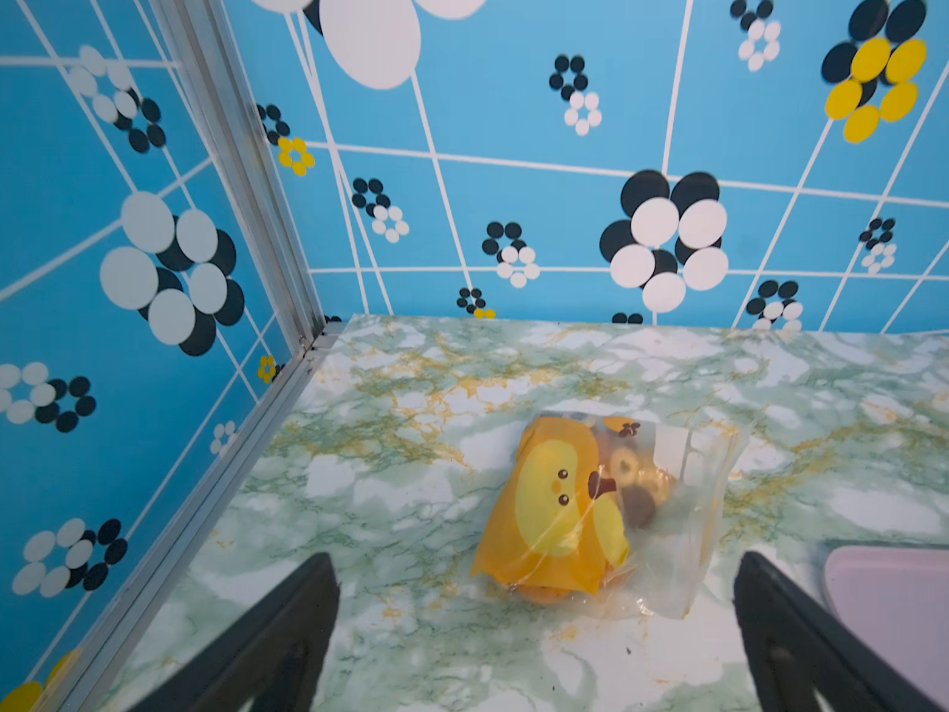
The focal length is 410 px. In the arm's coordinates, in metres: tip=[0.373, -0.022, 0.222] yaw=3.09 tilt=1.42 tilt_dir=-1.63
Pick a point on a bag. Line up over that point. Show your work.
Bag: at (587, 506)
Where the gripper would land: below the image
Error right in the image ≈ 0.048 m
Error up in the image ≈ 0.132 m
Image right, in the arm's axes = (cos(yaw), sin(yaw)) = (cos(3.09), sin(3.09)) = (-0.999, 0.052)
Image up, in the arm's axes = (-sin(yaw), cos(yaw)) = (-0.052, -0.999)
Move = error right · image right + error up · image up = 0.048 · (-0.999, 0.052) + 0.132 · (-0.052, -0.999) = (-0.055, -0.129) m
New position = tip + move = (0.373, -0.022) + (-0.055, -0.129) = (0.318, -0.151) m
Distance to move = √((-0.055)² + (-0.129)²) = 0.140 m
Lined up before the move (within 0.02 m)? 0.140 ≥ 0.02, so no
